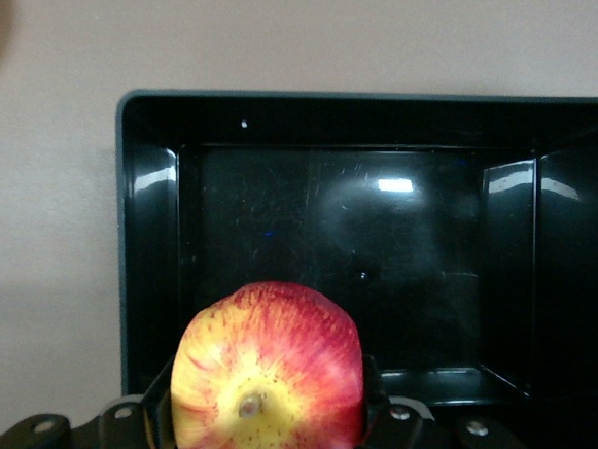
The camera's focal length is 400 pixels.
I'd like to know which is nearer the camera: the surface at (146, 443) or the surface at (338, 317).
The surface at (146, 443)
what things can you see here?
an apple, a black tray and gripper fingers
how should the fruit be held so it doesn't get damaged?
gently but firmly, to avoid bruising it
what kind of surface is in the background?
a plain, light beige surface
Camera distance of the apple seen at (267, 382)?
0.119 metres
